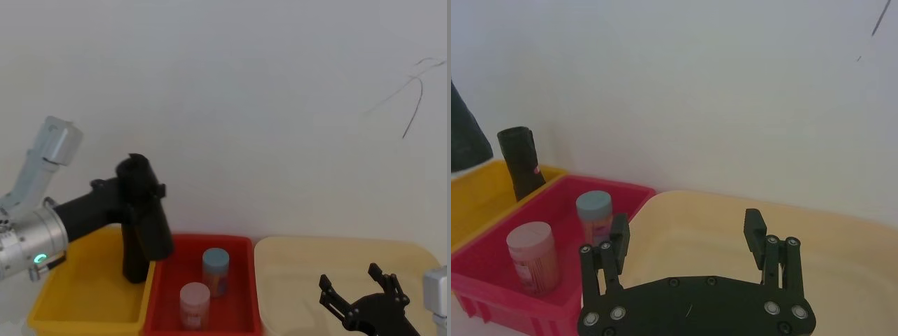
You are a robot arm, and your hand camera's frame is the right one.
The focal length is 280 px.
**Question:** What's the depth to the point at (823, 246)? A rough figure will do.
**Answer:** 0.38 metres

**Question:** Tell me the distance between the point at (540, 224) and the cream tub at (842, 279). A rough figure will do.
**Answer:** 0.39 metres

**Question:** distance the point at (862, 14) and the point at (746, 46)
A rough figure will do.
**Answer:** 0.12 metres

